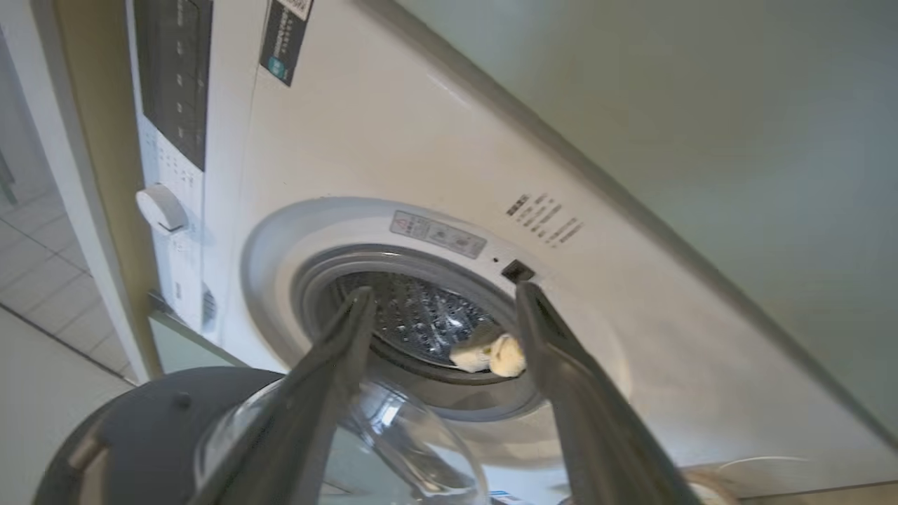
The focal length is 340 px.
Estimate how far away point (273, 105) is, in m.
0.23
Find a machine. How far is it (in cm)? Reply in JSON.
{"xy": [347, 174], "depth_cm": 24.8}
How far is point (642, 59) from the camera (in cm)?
16.2
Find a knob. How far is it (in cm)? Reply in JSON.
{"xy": [160, 207], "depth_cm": 32.2}
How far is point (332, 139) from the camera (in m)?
0.23
